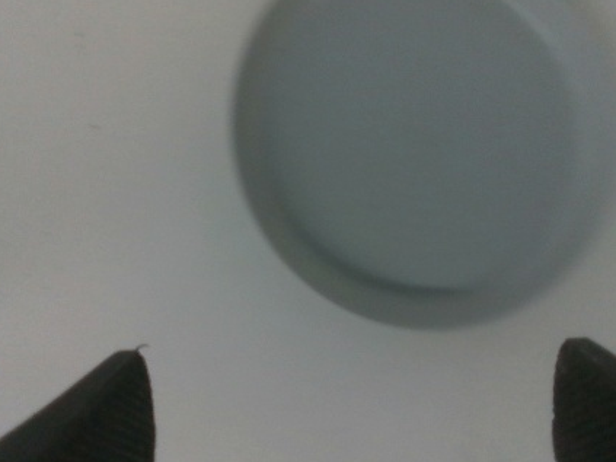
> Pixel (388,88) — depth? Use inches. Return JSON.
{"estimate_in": 12.7}
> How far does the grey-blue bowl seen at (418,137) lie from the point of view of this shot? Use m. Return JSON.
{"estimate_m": 0.322}
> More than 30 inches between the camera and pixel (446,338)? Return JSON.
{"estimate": false}
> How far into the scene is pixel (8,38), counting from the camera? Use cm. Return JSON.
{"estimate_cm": 31.7}
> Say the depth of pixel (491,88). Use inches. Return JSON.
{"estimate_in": 12.7}
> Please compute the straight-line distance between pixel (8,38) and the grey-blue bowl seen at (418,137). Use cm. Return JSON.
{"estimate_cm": 20.0}
